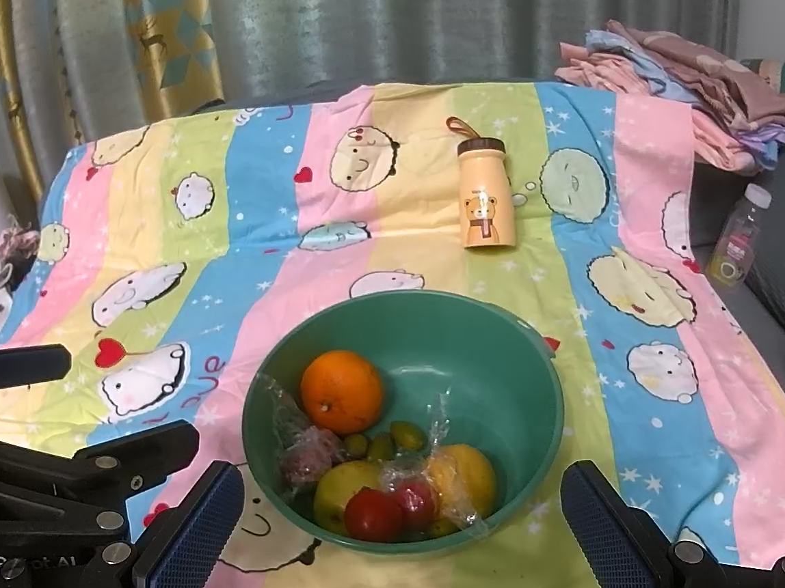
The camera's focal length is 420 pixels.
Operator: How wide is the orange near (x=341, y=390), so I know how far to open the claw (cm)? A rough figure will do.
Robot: 6 cm
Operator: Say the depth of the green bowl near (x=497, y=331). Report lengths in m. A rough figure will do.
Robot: 0.32 m
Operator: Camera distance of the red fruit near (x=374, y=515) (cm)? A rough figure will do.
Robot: 21 cm
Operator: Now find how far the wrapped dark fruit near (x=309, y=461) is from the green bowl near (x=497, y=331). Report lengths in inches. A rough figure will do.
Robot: 7 in
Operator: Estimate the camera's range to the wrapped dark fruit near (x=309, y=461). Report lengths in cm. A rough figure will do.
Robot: 27 cm
